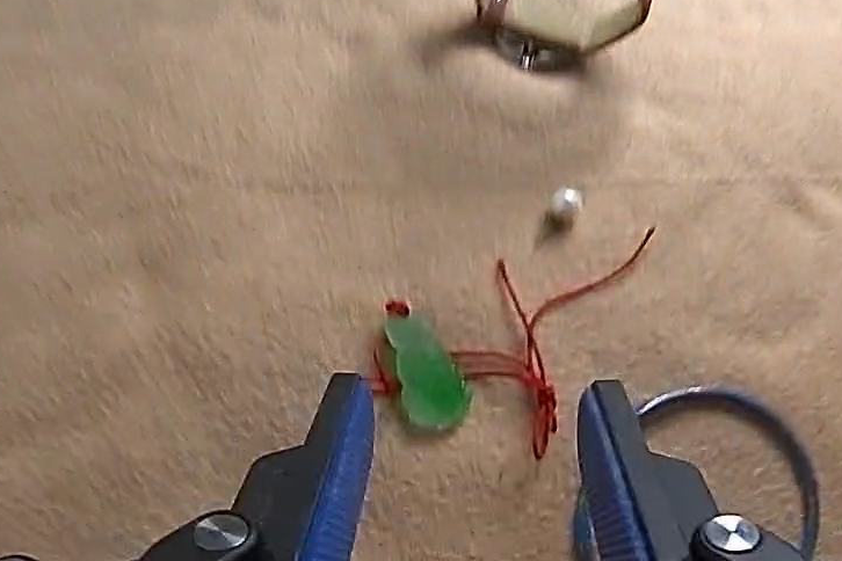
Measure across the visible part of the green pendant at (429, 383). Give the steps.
Physical size: about 3.3 cm
Endpoints: (394, 313), (452, 429)
Size in pixels = sqrt((452 - 394)^2 + (429 - 313)^2) = 130 px
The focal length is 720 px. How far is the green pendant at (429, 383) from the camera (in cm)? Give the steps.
Distance = focal length * physical size / size in pixels = 720 * 3.3 / 130 = 18.3 cm
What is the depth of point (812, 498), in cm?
17.0
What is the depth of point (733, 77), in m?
0.240
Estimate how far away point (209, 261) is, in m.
0.177
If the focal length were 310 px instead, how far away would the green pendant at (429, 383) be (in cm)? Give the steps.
Distance = focal length * physical size / size in pixels = 310 * 3.3 / 130 = 7.9 cm
